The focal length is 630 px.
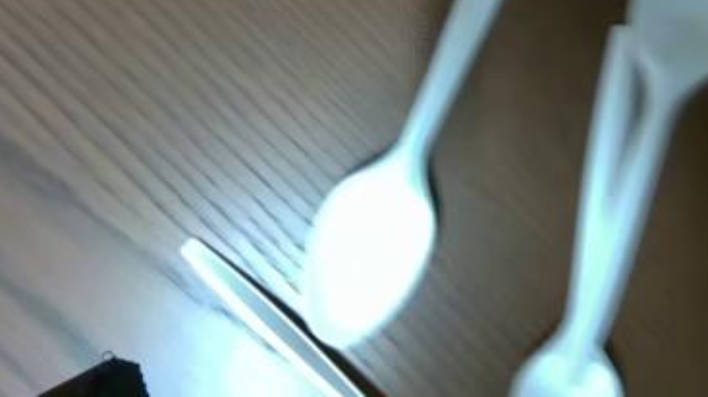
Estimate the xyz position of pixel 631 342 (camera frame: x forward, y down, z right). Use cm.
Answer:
(21.2, 5.1, 9.8)

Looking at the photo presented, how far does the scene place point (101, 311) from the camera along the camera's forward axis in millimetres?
238

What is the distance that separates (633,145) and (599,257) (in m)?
0.04

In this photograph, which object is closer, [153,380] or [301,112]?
[301,112]

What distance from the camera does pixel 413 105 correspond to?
20.5 centimetres

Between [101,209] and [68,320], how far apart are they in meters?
0.04

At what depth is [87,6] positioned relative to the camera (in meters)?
0.21

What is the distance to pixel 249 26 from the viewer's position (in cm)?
20.7

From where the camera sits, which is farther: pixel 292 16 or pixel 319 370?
pixel 319 370

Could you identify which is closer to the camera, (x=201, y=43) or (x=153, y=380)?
(x=201, y=43)

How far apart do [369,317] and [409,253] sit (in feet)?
0.09

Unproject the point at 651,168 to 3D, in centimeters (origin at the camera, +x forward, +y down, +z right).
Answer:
(19.8, -1.0, 9.9)

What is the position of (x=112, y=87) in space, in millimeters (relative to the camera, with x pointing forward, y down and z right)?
(219, -37, -79)

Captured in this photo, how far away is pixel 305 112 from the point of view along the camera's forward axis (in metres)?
0.21

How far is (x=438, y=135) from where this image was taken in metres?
0.21

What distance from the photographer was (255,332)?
23.1 cm

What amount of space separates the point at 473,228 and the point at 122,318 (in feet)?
0.43

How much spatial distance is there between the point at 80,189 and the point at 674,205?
0.20 m

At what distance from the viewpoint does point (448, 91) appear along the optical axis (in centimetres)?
20.2

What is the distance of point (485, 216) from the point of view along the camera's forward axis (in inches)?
8.27

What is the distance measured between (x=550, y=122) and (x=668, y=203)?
0.161ft
